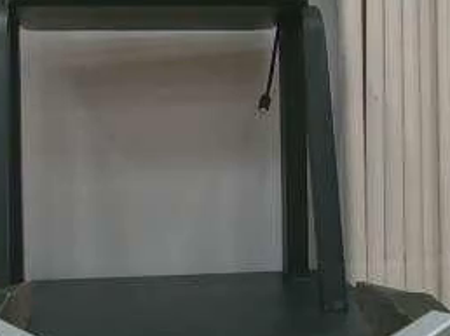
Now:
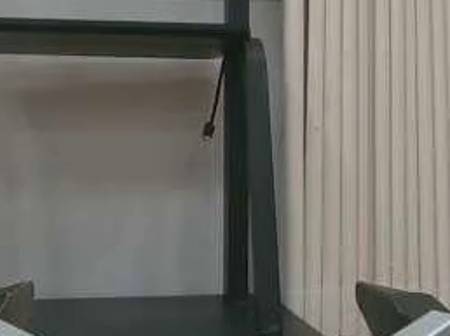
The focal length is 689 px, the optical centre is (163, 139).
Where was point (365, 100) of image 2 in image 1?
[428, 67]
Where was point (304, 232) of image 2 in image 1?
[366, 206]
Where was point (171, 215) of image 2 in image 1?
[227, 191]
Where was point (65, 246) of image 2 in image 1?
[120, 224]
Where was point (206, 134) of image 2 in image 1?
[263, 107]
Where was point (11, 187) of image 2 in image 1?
[64, 166]
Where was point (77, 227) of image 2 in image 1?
[132, 205]
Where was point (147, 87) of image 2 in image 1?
[199, 61]
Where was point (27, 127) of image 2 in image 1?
[78, 105]
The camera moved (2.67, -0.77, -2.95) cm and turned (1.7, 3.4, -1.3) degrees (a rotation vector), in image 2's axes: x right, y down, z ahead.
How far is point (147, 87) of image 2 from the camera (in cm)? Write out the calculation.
Match in image 1: (199, 61)
Lens distortion: small
Corrected for the turn = (199, 61) rotated by (-1.7, -3.4, 1.3) degrees = (160, 82)
Disparity in x = 160 - 147 = 13 px
Pixels from centre = 160 - 163 = -3 px
Depth = (focal length × move right - pixels from centre × move ahead) / disparity = (689 × 2.67 - (-3) × (-2.95)) / 13 = (1839.63 - 8.85) / 13 = 1830.78 / 13 = 140.8 cm
